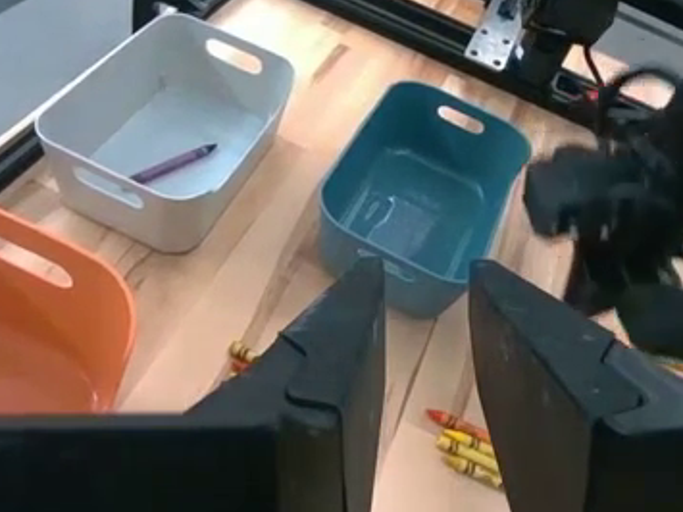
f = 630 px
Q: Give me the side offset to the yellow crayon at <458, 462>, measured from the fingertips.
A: With respect to the gripper tips, the lateral displacement of the yellow crayon at <458, 462> is 49 mm to the right.
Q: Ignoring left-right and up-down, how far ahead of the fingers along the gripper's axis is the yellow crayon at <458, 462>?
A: Ignoring sideways offset, the yellow crayon at <458, 462> is ahead of the fingertips along the tool axis by 246 mm.
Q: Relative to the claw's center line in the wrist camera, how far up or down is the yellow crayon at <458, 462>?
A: In the wrist view, the vertical jog that puts the tool tip in line with the yellow crayon at <458, 462> is 283 mm down.
